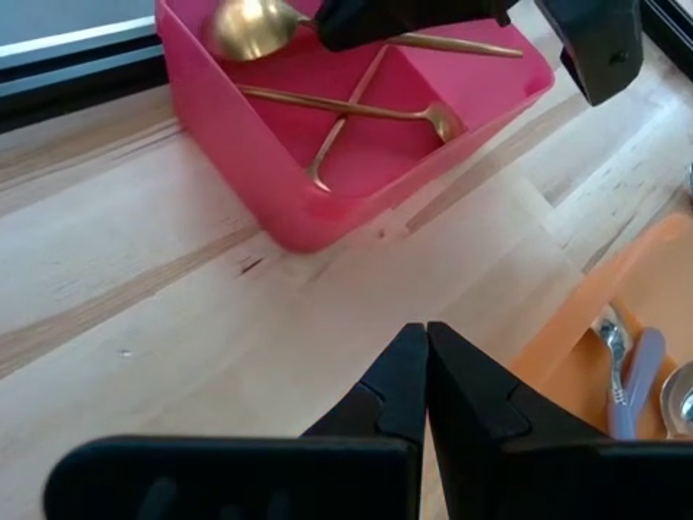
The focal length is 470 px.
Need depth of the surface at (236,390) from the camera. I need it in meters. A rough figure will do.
0.20 m.

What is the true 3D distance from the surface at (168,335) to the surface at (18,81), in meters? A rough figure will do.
0.12 m.

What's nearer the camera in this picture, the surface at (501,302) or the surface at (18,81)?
The surface at (18,81).

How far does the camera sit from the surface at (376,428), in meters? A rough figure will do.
0.06 m.

